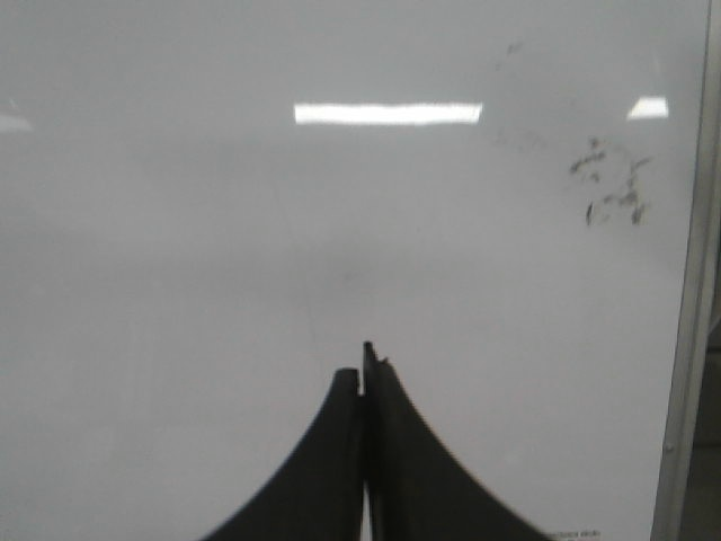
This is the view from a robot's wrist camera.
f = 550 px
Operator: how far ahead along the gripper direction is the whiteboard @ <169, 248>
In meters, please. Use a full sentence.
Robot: Only counting the approach direction, the whiteboard @ <169, 248> is forward of the fingertip plane by 0.231 metres.
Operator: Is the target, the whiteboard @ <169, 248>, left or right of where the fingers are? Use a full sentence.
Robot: Aligning the TCP with the whiteboard @ <169, 248> requires a shift to the left.
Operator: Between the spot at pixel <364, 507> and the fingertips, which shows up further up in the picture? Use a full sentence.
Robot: In the picture, the fingertips appear further up.
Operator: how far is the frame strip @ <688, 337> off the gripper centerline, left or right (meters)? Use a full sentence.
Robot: With respect to the gripper tips, the lateral displacement of the frame strip @ <688, 337> is 0.213 metres to the right.
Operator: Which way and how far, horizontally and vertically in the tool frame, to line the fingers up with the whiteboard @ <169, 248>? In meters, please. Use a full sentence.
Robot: The sideways and vertical offset from the gripper's axis to the whiteboard @ <169, 248> is 0.120 metres to the left and 0.045 metres down.
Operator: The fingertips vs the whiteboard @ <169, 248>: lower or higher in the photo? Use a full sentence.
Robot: In the photo, the fingertips appear lower than the whiteboard @ <169, 248>.
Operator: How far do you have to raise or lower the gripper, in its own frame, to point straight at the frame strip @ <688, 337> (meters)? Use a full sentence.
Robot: The gripper's vertical error to the frame strip @ <688, 337>, expressed in its own frame, is 0.104 metres down.
